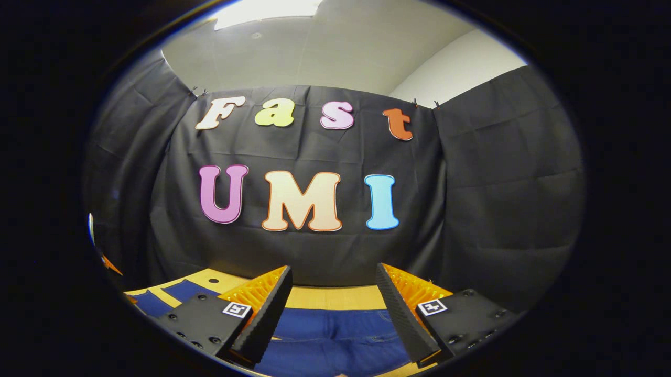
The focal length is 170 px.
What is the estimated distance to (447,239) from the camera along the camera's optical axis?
858 millimetres

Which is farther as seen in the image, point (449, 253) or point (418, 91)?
point (418, 91)

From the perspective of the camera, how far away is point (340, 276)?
2.407 feet

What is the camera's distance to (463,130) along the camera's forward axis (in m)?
0.814

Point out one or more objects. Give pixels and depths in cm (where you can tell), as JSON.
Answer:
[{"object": "jeans", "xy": [335, 340]}, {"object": "table", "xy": [335, 298], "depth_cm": 61.0}]

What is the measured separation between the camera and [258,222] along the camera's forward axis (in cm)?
67.6

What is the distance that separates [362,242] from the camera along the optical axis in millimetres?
764

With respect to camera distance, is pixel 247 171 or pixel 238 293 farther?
pixel 247 171

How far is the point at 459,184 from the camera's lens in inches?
33.55

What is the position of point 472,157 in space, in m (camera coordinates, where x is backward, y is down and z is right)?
(-0.761, -0.244, 0.841)

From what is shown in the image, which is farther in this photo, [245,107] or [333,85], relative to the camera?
[333,85]

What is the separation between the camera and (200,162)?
0.616 metres

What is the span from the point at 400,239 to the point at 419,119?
0.944 meters

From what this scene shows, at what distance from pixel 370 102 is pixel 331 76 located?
1373 millimetres

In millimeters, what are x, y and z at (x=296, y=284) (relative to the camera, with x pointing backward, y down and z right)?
(-696, 511, -194)

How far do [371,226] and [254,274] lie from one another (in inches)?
25.09

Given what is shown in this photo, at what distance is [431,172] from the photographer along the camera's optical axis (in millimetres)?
922

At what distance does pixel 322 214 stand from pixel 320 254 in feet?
0.693
